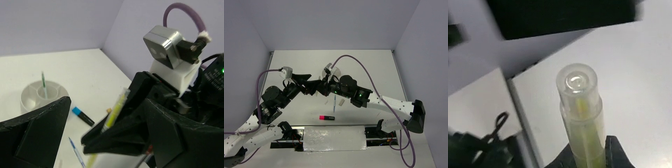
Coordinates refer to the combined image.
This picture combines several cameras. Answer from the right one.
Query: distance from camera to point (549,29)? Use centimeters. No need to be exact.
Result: approx. 14 cm
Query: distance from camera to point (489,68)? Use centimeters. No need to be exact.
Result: approx. 72 cm
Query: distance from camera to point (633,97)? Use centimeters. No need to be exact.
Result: approx. 53 cm
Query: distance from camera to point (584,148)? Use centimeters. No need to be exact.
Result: approx. 11 cm
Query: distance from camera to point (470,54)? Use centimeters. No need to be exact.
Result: approx. 68 cm
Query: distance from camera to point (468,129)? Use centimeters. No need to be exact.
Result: approx. 64 cm
